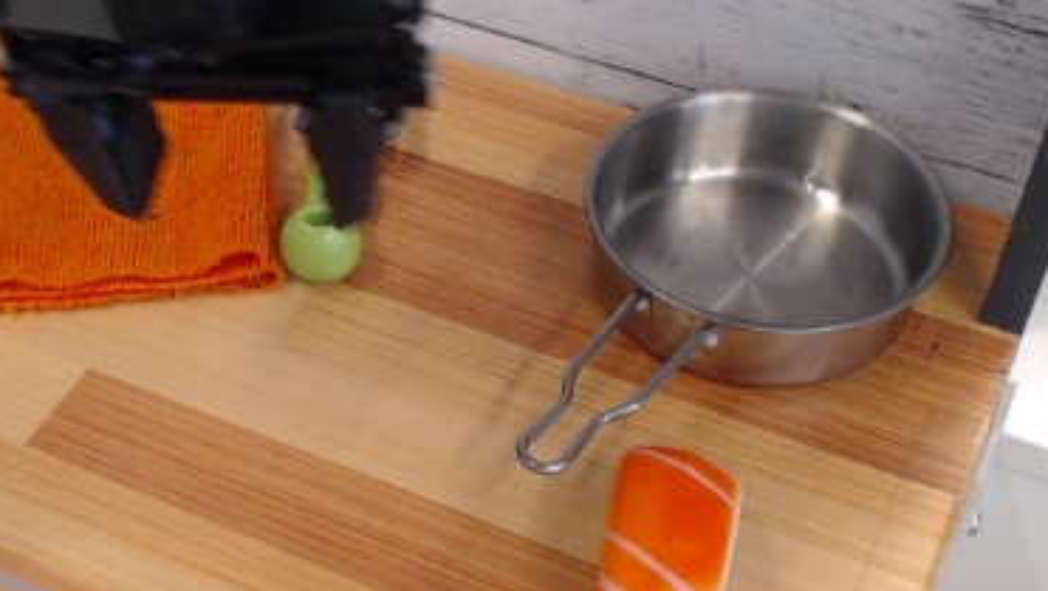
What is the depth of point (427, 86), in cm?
38.0
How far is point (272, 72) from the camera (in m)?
0.380
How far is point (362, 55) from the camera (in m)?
0.370
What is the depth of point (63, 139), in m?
0.397
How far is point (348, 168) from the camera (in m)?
0.390
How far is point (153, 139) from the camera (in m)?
0.431
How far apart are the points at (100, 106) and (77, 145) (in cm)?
1.4
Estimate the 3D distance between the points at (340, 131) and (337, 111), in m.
0.007
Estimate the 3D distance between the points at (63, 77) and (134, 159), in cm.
3.9
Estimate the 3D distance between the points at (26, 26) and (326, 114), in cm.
6.8
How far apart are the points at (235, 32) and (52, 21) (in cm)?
4.3
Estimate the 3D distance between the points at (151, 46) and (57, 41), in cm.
3.0
